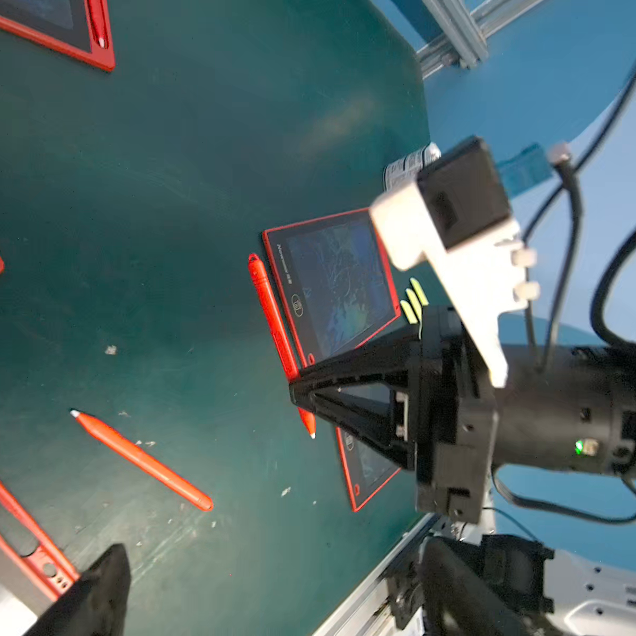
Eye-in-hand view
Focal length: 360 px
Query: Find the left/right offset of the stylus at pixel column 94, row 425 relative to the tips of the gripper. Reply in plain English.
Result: Measured left/right from the fingertips, the stylus at pixel column 94, row 425 sits 10.8 cm left.
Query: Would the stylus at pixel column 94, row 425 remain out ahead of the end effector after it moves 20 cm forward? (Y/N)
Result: N.
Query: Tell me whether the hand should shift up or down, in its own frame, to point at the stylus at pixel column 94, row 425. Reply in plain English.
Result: For pointing at the stylus at pixel column 94, row 425, the required vertical shift in the end effector's frame is down.
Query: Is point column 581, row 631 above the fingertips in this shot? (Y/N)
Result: N.
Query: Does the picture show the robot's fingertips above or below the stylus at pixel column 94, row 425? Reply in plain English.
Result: The robot's fingertips appear below the stylus at pixel column 94, row 425 in the picture.
